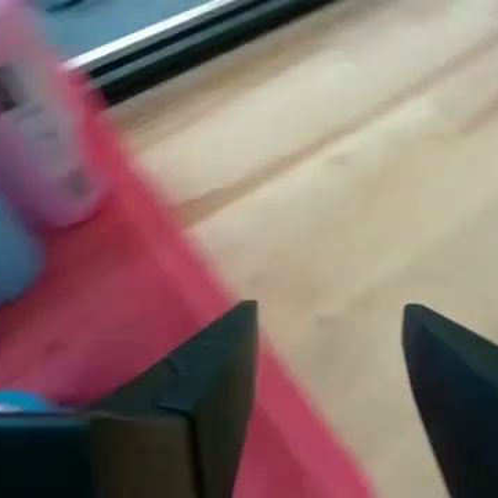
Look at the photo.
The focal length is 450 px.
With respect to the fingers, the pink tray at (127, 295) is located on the left.
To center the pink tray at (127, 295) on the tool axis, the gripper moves 9.7 cm to the left and 4.7 cm down.
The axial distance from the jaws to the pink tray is 11.8 cm.
